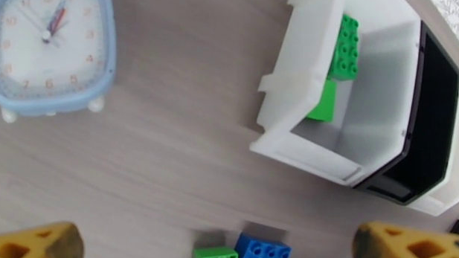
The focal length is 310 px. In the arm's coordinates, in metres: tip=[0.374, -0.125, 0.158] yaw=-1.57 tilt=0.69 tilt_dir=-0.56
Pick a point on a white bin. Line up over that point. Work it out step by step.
White bin: at (300, 65)
Where the gripper would land: (135, 175)
Error right in the image ≈ 0.108 m
Error up in the image ≈ 0.082 m
Image right, in the arm's axes = (cos(yaw), sin(yaw)) = (cos(-1.57), sin(-1.57)) = (0.001, -1.000)
Image up, in the arm's axes = (-sin(yaw), cos(yaw)) = (1.000, 0.001)
Move = error right · image right + error up · image up = 0.108 · (0.001, -1.000) + 0.082 · (1.000, 0.001) = (0.082, -0.108) m
Target = tip + move = (0.374, -0.125) + (0.082, -0.108) = (0.456, -0.233) m
Length of the move = √(0.082² + (-0.108)²) = 0.136 m
Lined up before moving (within 0.02 m)? 0.136 ≥ 0.02, so no
